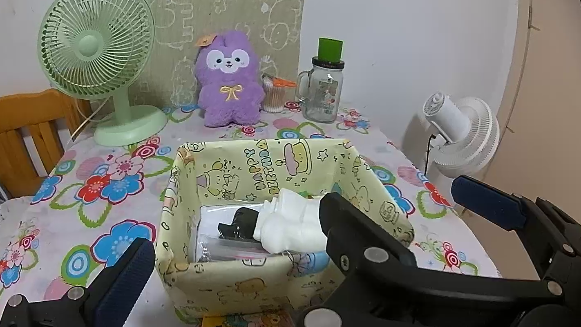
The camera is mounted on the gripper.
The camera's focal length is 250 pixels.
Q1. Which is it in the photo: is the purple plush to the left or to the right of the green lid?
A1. Left.

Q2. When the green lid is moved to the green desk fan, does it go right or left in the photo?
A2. Left.

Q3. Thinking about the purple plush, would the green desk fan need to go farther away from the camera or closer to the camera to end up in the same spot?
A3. Farther.

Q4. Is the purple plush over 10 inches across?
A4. No.

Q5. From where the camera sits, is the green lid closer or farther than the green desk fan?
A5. Farther.

